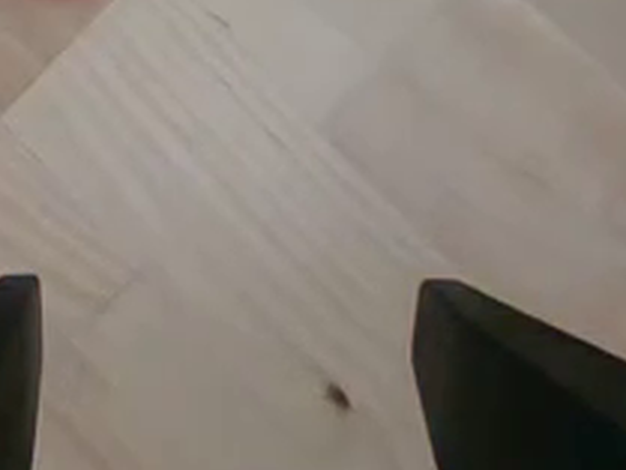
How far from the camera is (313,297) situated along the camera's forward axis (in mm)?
198

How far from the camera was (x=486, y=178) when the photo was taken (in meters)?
0.198

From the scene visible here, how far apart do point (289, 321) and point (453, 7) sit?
0.234 feet

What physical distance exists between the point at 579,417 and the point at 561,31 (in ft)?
0.439

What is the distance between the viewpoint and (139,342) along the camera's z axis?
0.199 m

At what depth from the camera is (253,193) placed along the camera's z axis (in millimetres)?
200

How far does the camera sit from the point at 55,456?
19.8 centimetres

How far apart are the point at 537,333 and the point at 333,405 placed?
105mm

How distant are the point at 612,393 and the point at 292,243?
0.119 meters

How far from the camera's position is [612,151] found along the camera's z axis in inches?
7.76

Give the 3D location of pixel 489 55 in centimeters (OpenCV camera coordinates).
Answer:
(3.4, -3.6, 19.9)

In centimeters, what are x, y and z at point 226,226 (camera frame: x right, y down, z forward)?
(-1.8, -0.2, 19.9)

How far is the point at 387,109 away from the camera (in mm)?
199

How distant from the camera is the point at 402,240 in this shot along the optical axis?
0.649 ft

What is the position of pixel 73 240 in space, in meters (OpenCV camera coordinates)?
(-0.051, 0.001, 0.201)

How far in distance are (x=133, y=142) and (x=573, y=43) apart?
0.090 meters

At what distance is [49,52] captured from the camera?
0.203 meters

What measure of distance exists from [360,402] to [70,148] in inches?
3.10
